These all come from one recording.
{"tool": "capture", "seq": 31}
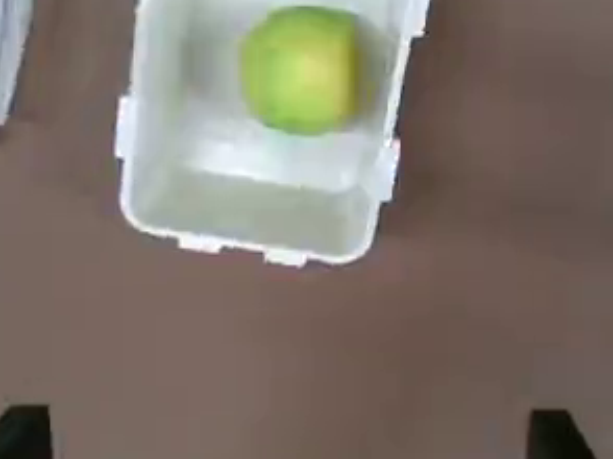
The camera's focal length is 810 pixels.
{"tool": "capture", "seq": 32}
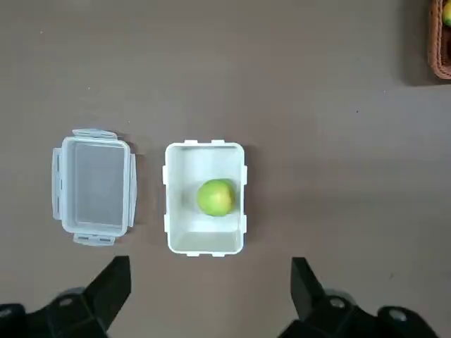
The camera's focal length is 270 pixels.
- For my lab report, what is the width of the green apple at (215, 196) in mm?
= 84
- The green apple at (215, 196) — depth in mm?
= 560
